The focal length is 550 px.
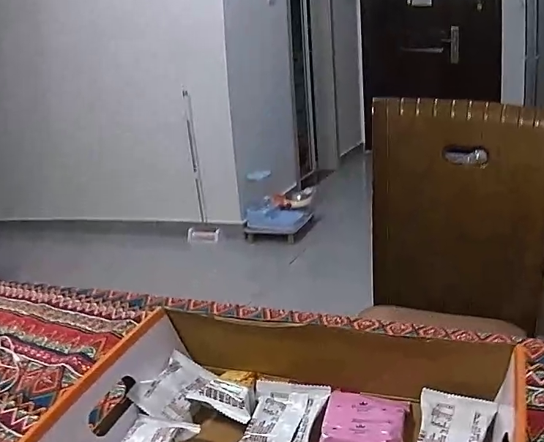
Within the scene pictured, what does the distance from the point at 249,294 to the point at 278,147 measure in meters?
1.255

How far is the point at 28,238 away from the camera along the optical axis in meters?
3.488

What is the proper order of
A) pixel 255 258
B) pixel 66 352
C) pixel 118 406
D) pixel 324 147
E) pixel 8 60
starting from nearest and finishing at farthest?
pixel 118 406
pixel 66 352
pixel 255 258
pixel 8 60
pixel 324 147

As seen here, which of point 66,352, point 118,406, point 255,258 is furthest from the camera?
point 255,258

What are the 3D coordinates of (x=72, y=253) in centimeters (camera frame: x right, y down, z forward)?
(-118.4, 14.9, 307.9)

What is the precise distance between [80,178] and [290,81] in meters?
1.427

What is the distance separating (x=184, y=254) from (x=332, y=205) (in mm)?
998

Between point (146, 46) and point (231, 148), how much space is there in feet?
2.478

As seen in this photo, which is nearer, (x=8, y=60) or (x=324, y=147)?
(x=8, y=60)

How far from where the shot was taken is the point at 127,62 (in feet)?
9.469

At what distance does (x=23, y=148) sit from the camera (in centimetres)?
343.0

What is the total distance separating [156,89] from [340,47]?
6.099 ft

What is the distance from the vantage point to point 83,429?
38.0cm

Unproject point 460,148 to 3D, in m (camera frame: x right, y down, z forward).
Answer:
(0.366, -0.152, 1.034)

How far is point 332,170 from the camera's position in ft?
13.730

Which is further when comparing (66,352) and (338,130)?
(338,130)

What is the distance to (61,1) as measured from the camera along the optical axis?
293.2 centimetres

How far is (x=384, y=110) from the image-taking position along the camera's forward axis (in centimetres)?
109.1

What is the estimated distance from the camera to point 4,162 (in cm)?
356.1

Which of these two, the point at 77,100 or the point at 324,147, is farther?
the point at 324,147

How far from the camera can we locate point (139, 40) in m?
2.807

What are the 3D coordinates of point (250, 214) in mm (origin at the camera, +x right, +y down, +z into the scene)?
(-114, -38, 2933)

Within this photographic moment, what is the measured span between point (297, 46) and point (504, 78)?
175.8 centimetres
